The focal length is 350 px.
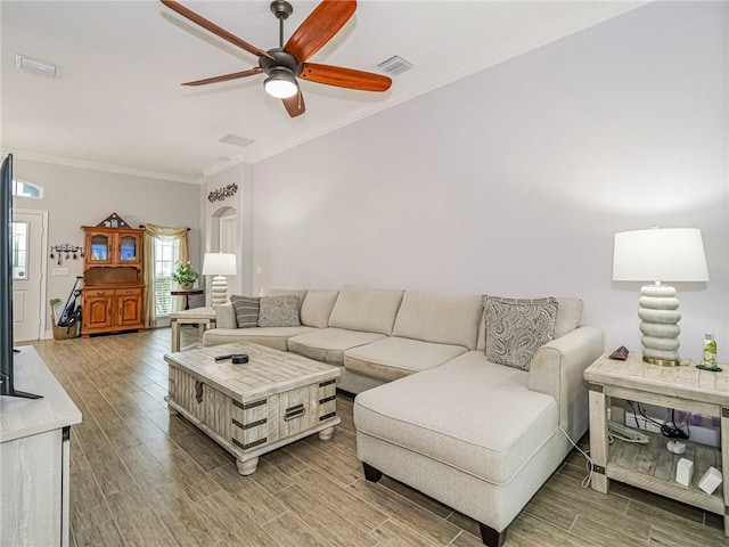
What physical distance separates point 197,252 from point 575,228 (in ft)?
22.4

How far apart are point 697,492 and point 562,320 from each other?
1052mm

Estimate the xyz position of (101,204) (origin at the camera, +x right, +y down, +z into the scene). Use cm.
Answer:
(-458, -120, 616)

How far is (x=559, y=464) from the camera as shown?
1.99 meters

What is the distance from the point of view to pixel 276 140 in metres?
5.05

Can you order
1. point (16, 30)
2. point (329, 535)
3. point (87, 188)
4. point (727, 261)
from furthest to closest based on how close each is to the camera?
1. point (87, 188)
2. point (16, 30)
3. point (727, 261)
4. point (329, 535)

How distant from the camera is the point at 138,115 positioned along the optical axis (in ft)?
13.6

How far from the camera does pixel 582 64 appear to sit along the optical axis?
2537 millimetres

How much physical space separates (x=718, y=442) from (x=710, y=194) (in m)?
1.46

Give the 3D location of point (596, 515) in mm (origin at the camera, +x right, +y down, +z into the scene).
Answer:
(1089, 1137, 1659)

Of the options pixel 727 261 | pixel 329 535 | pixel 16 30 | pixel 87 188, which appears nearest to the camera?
pixel 329 535

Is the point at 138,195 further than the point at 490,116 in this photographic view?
Yes

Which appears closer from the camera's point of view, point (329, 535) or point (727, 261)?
point (329, 535)

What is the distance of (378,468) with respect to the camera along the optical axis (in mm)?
1815

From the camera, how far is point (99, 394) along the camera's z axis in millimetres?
3182

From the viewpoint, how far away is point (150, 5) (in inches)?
94.6

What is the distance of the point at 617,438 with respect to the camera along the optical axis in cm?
209

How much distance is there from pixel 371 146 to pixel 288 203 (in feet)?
5.60

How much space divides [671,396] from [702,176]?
1.40 m

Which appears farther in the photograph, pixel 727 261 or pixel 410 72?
pixel 410 72

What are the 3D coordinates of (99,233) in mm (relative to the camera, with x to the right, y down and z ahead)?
(-4456, -680, 5945)

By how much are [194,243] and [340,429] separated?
19.6 feet

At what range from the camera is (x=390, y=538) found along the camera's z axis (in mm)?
1518
